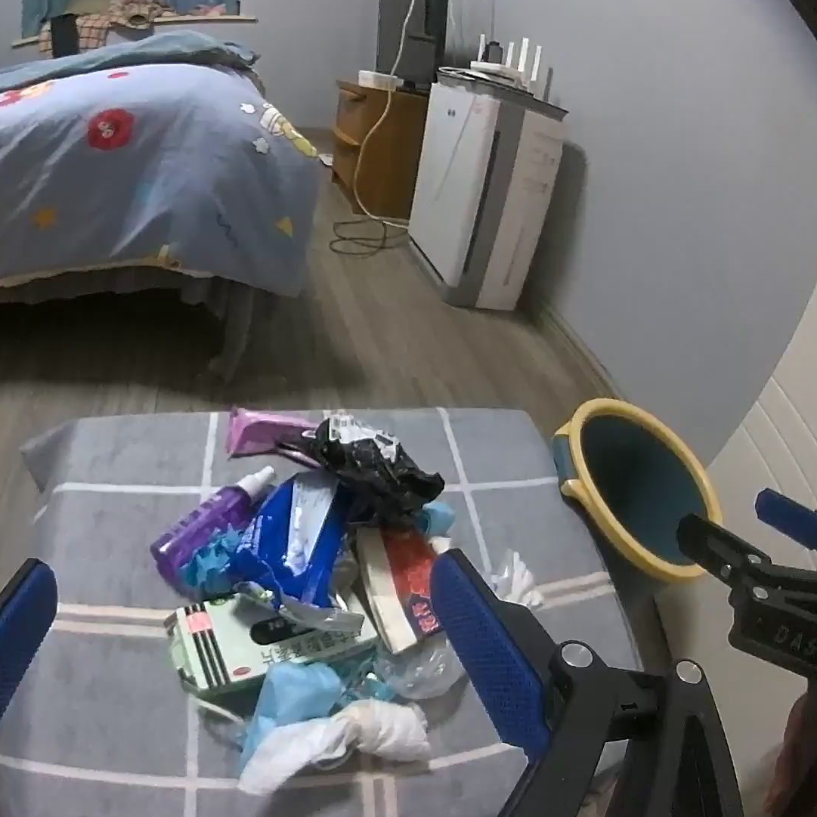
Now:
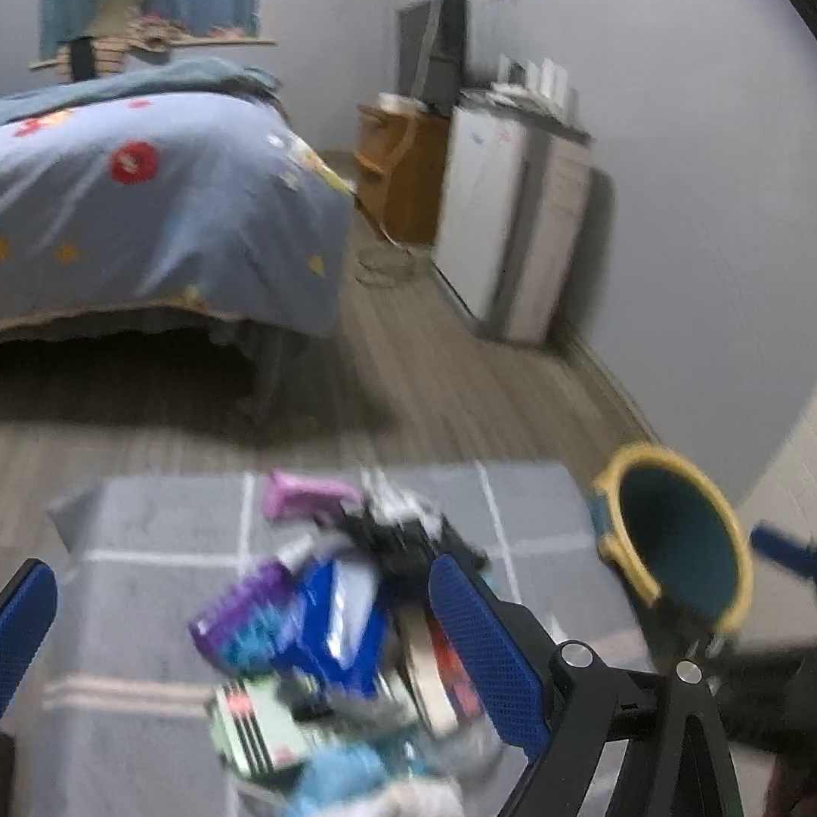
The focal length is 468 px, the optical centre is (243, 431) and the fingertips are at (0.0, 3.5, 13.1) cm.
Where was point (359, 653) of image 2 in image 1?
[313, 564]
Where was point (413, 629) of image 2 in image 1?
[370, 551]
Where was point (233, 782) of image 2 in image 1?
[193, 704]
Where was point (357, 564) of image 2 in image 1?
[313, 484]
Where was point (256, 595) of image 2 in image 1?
[217, 519]
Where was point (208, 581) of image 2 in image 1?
[171, 509]
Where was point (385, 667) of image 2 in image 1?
[343, 587]
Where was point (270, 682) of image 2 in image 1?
[229, 601]
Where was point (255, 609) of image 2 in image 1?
[215, 532]
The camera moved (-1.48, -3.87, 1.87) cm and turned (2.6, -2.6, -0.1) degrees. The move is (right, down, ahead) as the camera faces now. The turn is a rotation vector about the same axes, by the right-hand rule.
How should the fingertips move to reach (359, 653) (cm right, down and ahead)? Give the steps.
Same point in image 1: (313, 564)
Lens distortion: too large to triangulate
Depth ≈ 25.4 cm
Right of the camera ≈ 7.0 cm
Down from the camera ≈ 13.4 cm
Offset = (right, down, depth) − fingertips = (7.0, 13.4, 25.4) − (0.0, 3.5, 13.1) = (7.0, 9.9, 12.3) cm
Between the fingers? no
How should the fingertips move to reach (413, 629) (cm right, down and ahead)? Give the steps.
Same point in image 1: (370, 551)
Lens distortion: too large to triangulate
Depth ≈ 28.7 cm
Right of the camera ≈ 11.7 cm
Down from the camera ≈ 13.7 cm
Offset = (right, down, depth) − fingertips = (11.7, 13.7, 28.7) − (0.0, 3.5, 13.1) = (11.7, 10.2, 15.6) cm
Between the fingers? no
